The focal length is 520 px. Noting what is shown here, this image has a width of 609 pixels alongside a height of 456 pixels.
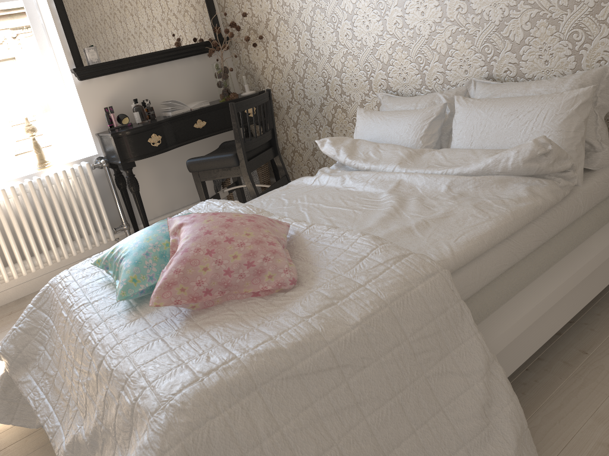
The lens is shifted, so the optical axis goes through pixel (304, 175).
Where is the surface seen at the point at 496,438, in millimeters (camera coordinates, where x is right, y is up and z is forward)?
(402, -553, 1101)

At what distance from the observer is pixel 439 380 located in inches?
44.0

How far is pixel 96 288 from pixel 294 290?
690 mm

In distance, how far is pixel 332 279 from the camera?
1229 millimetres

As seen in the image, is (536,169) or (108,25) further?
(108,25)

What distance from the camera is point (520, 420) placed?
1.13m

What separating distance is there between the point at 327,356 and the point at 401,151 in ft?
3.93

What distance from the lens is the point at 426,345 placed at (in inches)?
44.2

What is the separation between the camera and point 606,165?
1776 mm

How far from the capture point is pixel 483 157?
1.72 metres

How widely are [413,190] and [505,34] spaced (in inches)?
32.1

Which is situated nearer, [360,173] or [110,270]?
[110,270]

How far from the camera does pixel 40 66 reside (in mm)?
3388

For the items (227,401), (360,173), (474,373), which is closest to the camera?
(227,401)

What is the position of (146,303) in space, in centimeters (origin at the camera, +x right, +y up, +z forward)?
(-42, -34, 139)

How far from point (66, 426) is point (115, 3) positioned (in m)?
2.75

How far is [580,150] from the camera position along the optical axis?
1.70 metres

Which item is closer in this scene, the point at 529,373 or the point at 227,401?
the point at 227,401

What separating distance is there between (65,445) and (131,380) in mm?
419

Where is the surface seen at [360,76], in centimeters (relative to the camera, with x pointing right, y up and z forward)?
(31, 54, 286)

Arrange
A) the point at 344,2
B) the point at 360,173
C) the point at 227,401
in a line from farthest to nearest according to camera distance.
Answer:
1. the point at 344,2
2. the point at 360,173
3. the point at 227,401

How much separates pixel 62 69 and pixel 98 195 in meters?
0.88

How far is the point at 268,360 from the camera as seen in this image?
3.31ft
